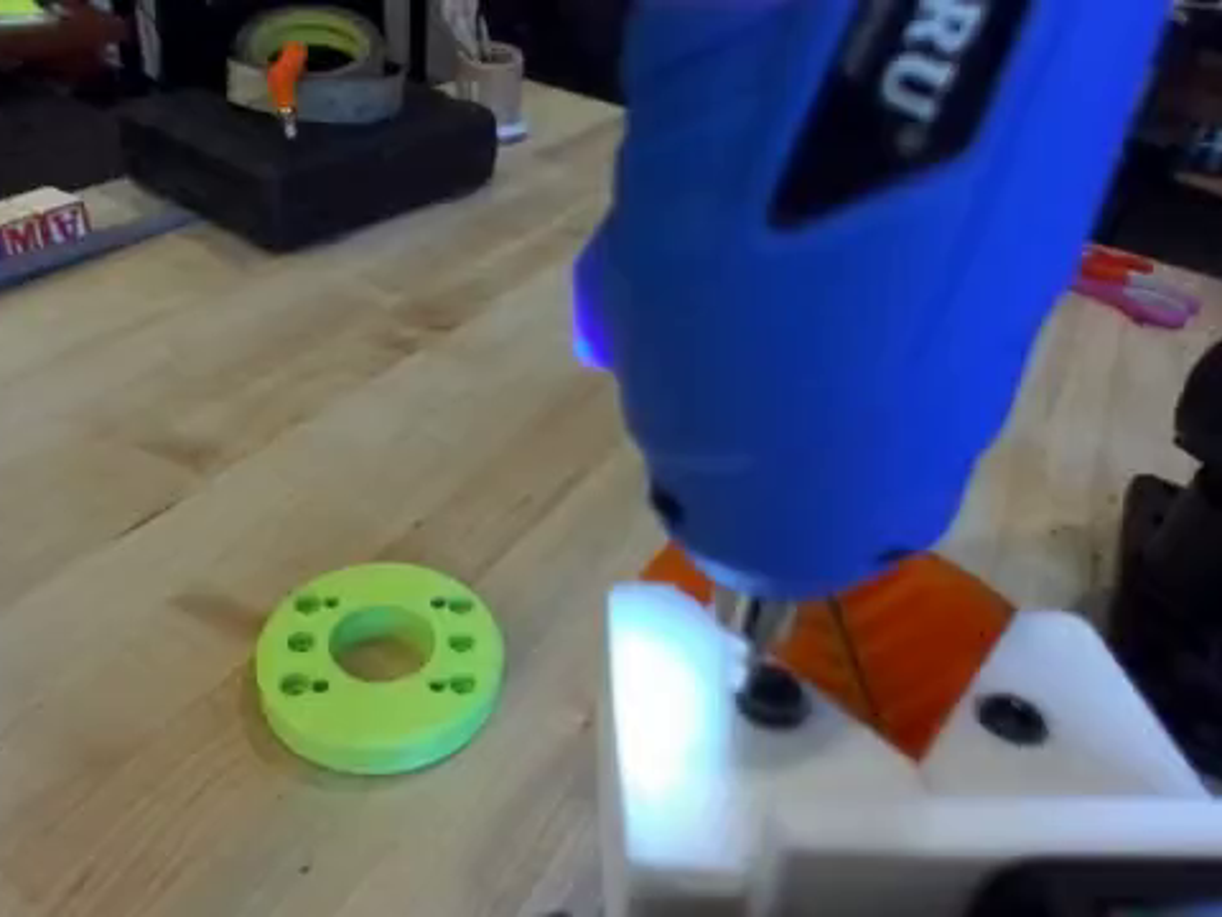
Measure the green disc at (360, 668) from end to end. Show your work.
Real size ≈ 8.7 cm
Endpoints: (255, 668), (502, 668)
Apparent size = 502 - 255 = 247 px
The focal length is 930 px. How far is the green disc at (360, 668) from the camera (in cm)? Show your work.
Distance = focal length · real size / apparent size = 930 · 8.7 / 247 = 32.8 cm
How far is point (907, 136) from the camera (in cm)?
7.4
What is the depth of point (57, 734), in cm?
31.6
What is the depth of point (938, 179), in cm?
7.5
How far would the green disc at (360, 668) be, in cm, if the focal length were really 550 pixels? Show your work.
Distance = focal length · real size / apparent size = 550 · 8.7 / 247 = 19.4 cm
